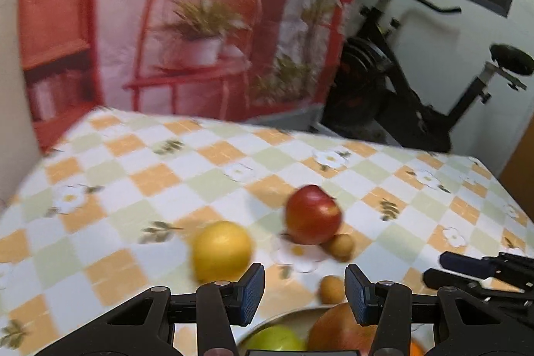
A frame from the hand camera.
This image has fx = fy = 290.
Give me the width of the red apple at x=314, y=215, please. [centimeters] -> about 5.7 cm
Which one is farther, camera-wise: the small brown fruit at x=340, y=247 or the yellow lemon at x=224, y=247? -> the small brown fruit
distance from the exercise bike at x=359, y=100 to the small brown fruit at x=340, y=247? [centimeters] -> about 120.0 cm
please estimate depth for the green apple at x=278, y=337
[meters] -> about 0.184 m
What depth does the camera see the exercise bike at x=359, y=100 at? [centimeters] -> about 134.1 cm
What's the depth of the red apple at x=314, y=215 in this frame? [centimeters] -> about 27.5 cm
